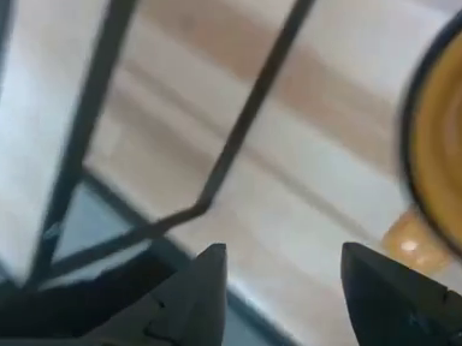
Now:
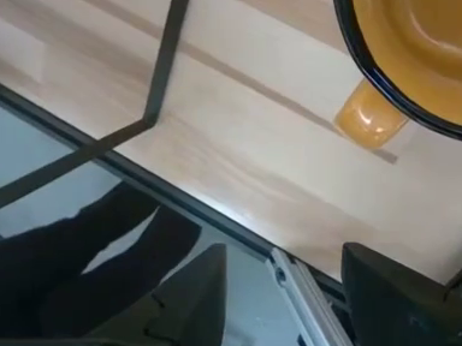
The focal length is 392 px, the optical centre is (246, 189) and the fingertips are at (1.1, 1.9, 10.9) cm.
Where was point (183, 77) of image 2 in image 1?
[238, 174]
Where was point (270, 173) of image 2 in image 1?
[306, 273]
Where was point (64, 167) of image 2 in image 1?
[120, 244]
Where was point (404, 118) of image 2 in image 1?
[449, 256]
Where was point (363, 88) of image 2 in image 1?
[410, 219]
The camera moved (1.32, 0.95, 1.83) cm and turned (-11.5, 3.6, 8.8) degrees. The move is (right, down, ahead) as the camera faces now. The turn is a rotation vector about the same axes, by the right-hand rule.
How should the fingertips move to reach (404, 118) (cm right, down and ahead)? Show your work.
Match in image 1: (449, 256)
Lens distortion: small
Corrected for the turn = (449, 256) rotated by (11.5, -3.6, -8.8) degrees = (419, 147)
Parallax in y = 147 - 118 = 29 px
Pixels from centre = 147 - 189 = -42 px
Depth = (focal length * move down - pixels from centre * move ahead) / parallax = (392 * 0.95 - (-42) * 1.83) / 29 = (372.4 - (-76.86)) / 29 = 449.26 / 29 = 15.5 cm
Right of the camera = (x - centre x) * depth / focal length = (404 - 246) * 15.5 / 392 = 6.2 cm
Down from the camera = (y - centre y) * depth / focal length = (118 - 189) * 15.5 / 392 = -2.8 cm
From the fingertips = (right, down, depth) - fingertips = (6.2, -2.8, 15.5) - (1.1, 1.9, 10.9) = (5.1, -4.7, 4.6) cm
Is that point where the fingertips would close? no
